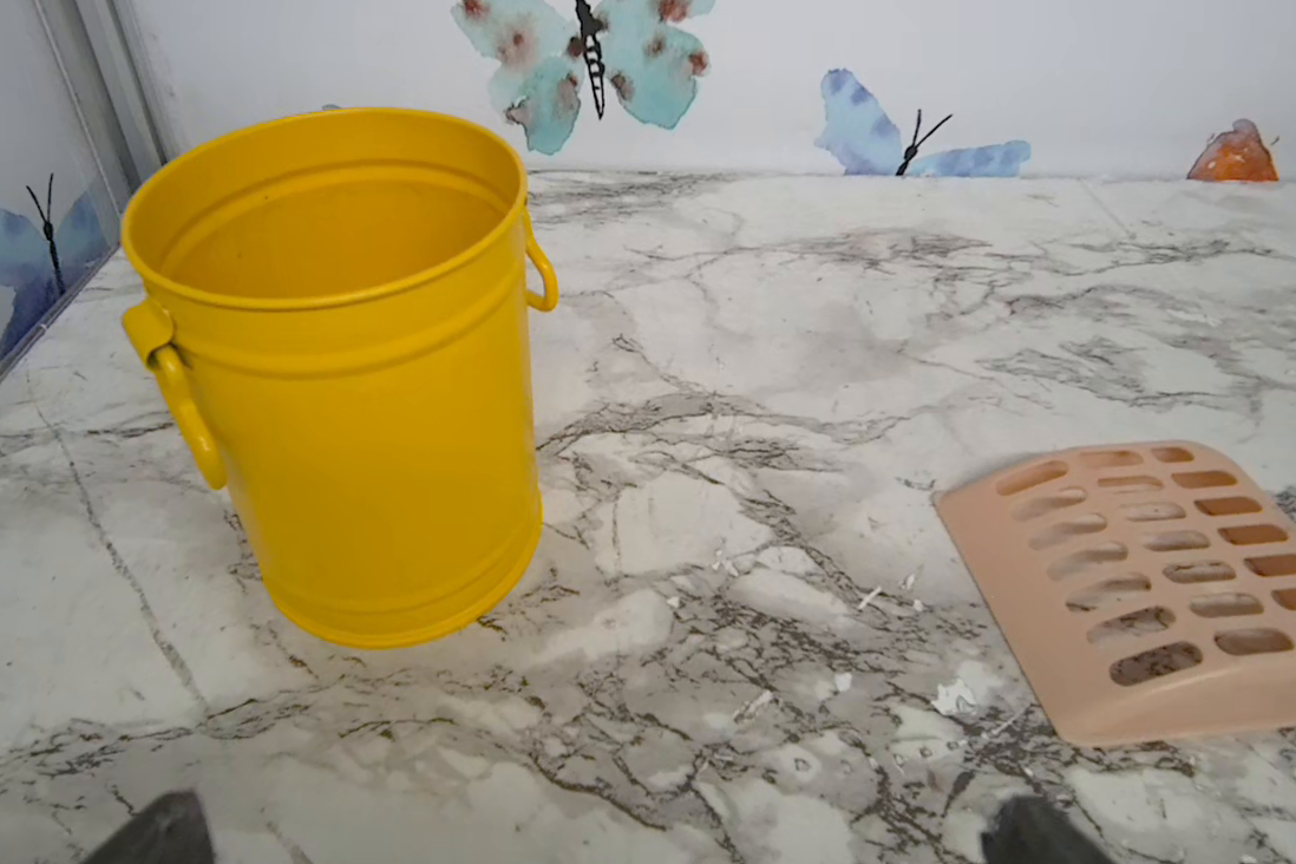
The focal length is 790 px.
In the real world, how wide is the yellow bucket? ~85 millimetres.
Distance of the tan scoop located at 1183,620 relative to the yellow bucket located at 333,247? ~260 millimetres.
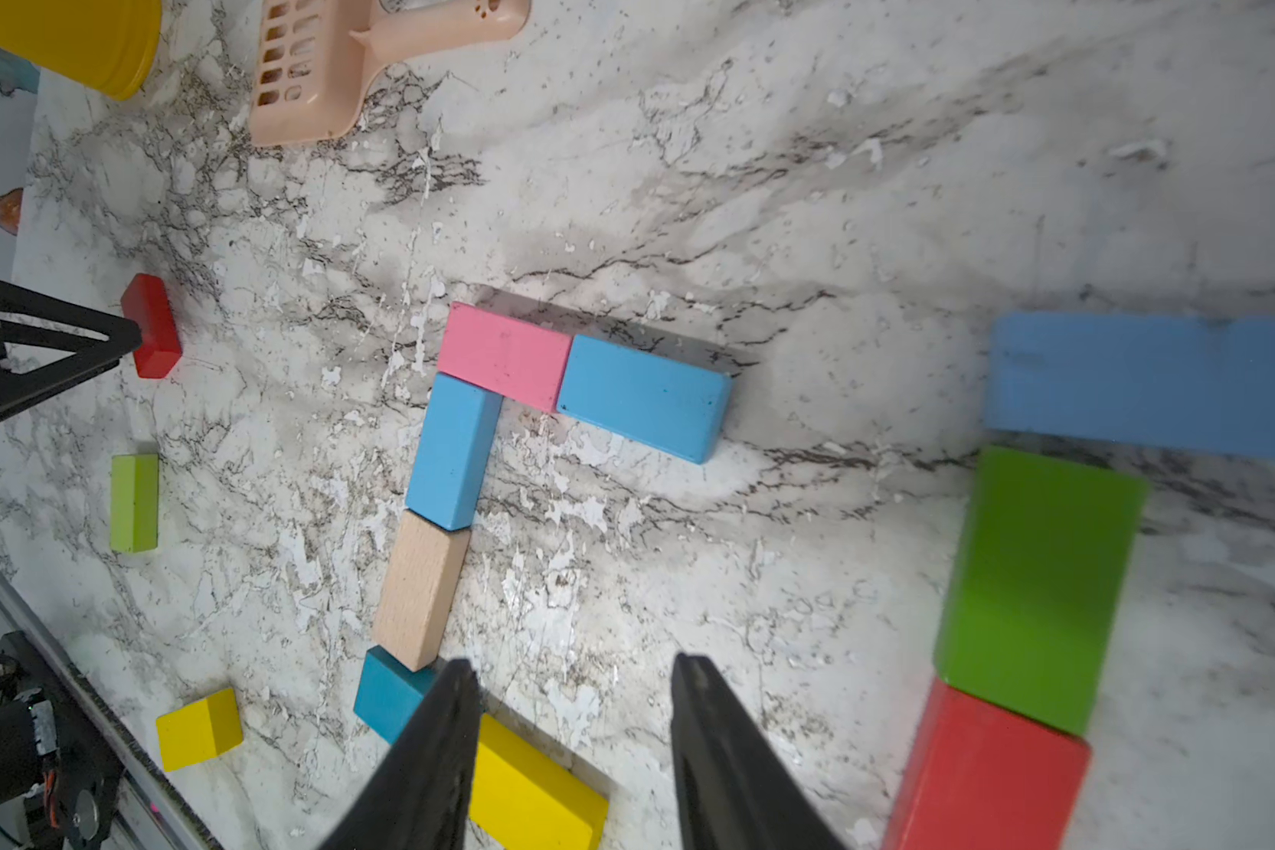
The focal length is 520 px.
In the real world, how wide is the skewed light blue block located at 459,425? ~30 millimetres.
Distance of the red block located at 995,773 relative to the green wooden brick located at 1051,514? ~63 millimetres.
